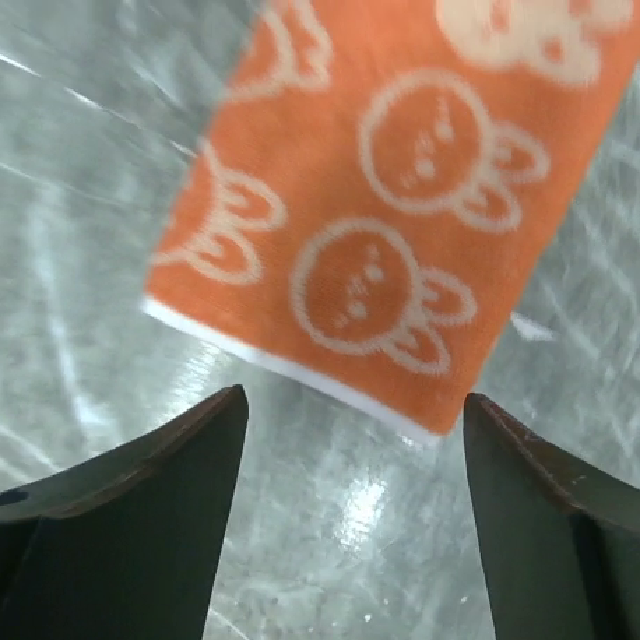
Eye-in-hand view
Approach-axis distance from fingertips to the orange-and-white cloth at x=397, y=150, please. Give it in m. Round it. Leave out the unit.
0.11
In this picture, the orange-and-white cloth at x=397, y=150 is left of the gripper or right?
right
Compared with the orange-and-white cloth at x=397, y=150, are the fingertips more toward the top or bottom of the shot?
bottom
